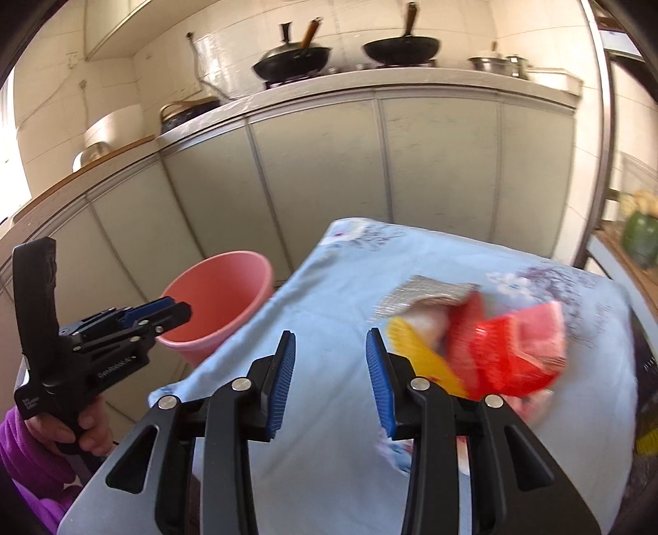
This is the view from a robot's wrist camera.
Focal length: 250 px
Question: is pixel <434, 254> nearer to camera compared to pixel <172, 320>
Return a boolean.
Answer: False

Question: Pixel <432, 161> is how far from the camera (cm)?
Answer: 68cm.

Question: Looking at this photo, what's the depth of pixel <356, 213> (cm)?
Answer: 83cm.

Question: Please determine whether pixel <534, 236> is closer to the camera than pixel <468, 254>. Return a boolean.
Answer: False

